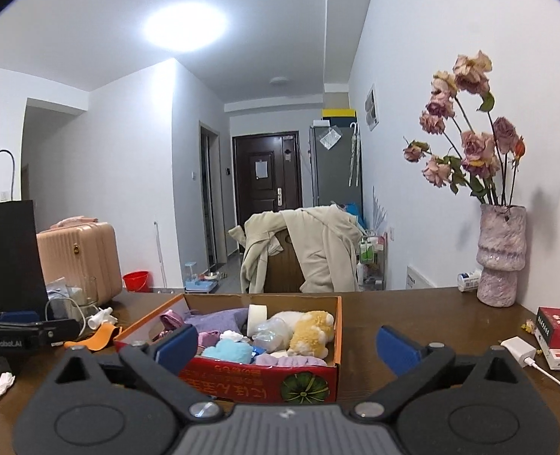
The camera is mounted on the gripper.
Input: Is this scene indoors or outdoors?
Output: Indoors
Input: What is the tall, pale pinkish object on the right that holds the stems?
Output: Vase
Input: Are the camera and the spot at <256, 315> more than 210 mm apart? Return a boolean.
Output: True
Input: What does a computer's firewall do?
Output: Filters network traffic
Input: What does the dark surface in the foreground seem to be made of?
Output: It seems to be made of dark brown wood.
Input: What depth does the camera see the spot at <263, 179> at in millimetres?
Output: About 4821 mm.
